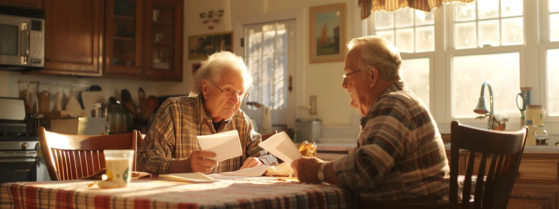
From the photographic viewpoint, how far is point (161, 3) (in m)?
5.23

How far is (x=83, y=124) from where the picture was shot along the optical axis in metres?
4.59

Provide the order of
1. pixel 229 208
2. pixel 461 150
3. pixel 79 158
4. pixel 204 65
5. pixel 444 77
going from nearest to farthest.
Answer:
pixel 229 208
pixel 79 158
pixel 204 65
pixel 461 150
pixel 444 77

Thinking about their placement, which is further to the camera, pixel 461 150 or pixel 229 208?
pixel 461 150

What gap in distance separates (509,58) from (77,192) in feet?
11.1

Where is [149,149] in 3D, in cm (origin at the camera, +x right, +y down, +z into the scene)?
(-51, 18, 206)

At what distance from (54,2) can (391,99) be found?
3.90m

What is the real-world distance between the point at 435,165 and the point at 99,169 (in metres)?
1.29

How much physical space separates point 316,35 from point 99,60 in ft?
6.62

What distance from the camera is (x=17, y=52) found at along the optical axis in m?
4.27

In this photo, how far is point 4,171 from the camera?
3.97 metres

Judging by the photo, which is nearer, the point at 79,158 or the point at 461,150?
the point at 79,158

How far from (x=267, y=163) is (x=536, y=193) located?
1.79m

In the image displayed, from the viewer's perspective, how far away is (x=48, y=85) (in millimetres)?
4828

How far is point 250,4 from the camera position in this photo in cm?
489

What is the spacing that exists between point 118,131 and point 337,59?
2.26 m

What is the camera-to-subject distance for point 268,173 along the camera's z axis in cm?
189

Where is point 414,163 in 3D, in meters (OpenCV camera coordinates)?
(0.37, 0.16, 1.42)

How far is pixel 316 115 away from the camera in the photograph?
14.6 ft

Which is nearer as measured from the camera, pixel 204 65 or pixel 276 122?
pixel 204 65

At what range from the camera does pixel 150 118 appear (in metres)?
5.25

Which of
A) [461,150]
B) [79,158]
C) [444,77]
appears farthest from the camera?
[444,77]

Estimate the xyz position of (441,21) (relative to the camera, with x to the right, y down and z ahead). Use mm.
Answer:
(1240, -635, 4004)
